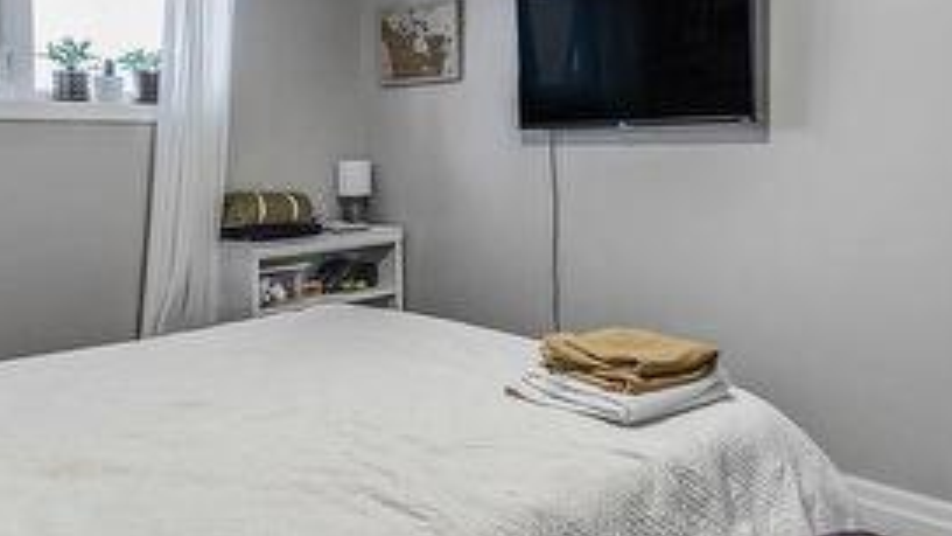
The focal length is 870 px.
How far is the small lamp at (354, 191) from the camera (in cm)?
425.4
